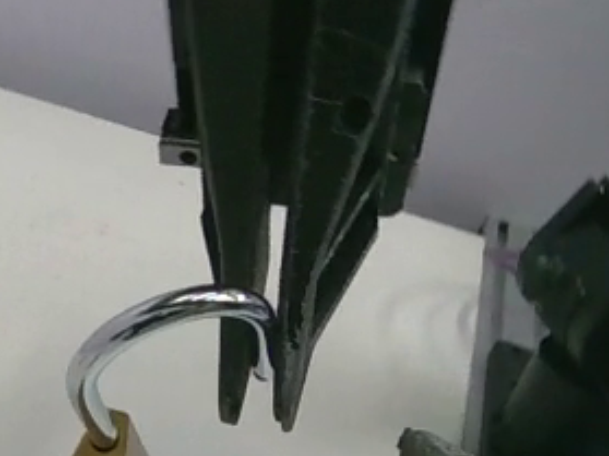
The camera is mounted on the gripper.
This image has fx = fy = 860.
> How far is it from point (369, 114) over to point (142, 132), in cm? No need to be exact.
56
> the depth at point (446, 223), in cm? No need to be exact.
78
> Is the gap between the camera and point (160, 286) smaller than 30 centimeters?
Nope.
> From point (160, 286), how far is point (64, 454), in cm? No need to be exact.
17
> Estimate the distance from the camera to point (369, 114). In cm, please. No need to be exact.
21
